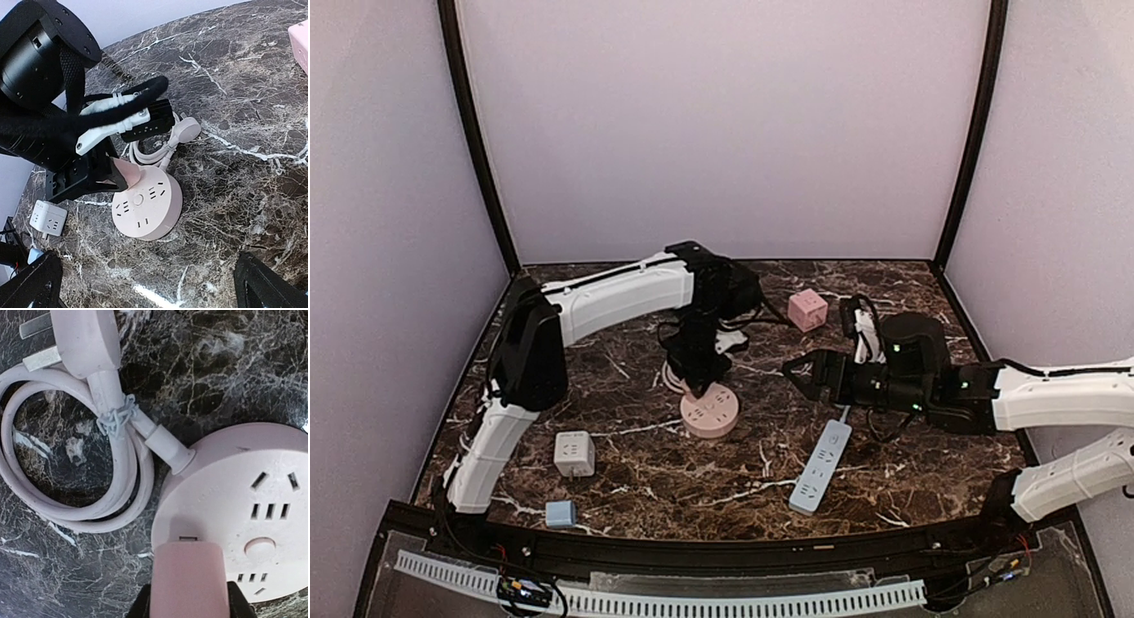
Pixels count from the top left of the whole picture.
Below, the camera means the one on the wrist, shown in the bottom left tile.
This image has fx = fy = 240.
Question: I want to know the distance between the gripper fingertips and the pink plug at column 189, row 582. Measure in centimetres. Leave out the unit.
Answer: 2.5

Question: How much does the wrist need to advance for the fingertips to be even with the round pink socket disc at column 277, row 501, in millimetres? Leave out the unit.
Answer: 13

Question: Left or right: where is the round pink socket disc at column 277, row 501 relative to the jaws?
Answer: right

